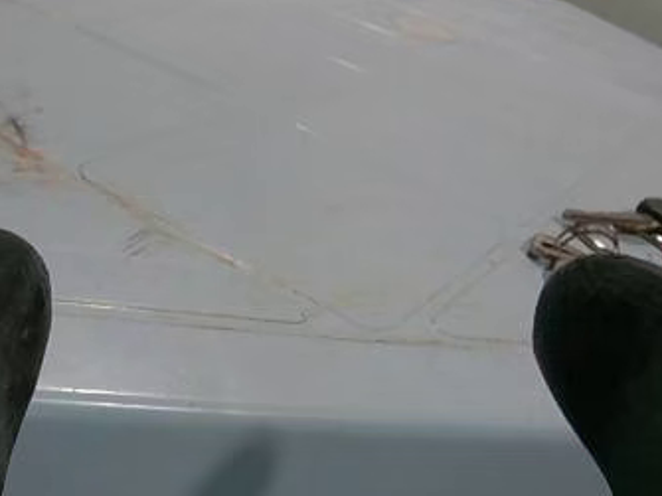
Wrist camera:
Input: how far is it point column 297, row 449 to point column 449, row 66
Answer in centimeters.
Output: About 37.2cm.
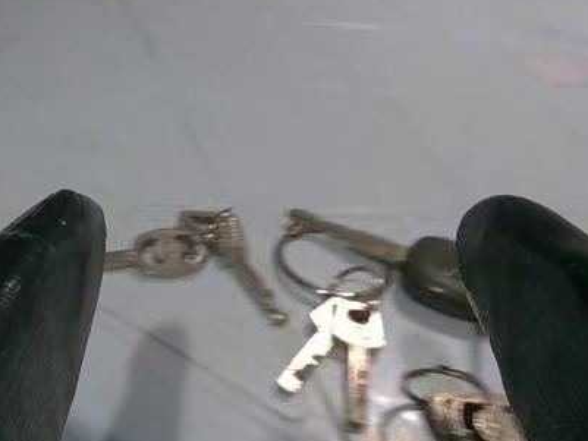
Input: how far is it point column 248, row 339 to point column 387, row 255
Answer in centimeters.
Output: About 6.7cm.
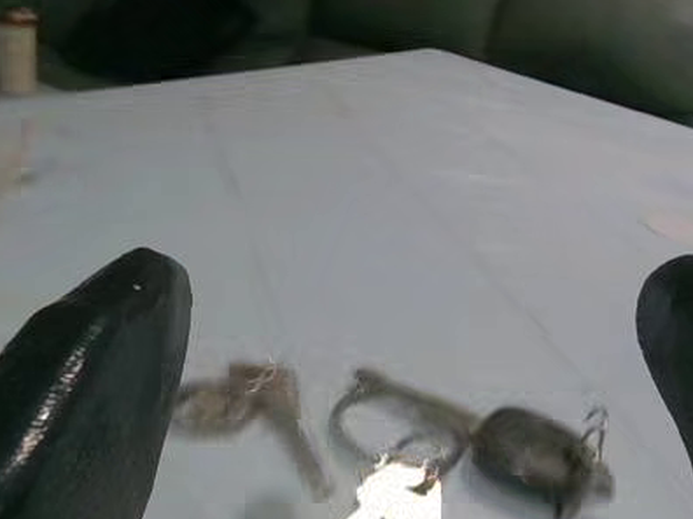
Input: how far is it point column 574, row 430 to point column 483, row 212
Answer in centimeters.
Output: About 20.7cm.
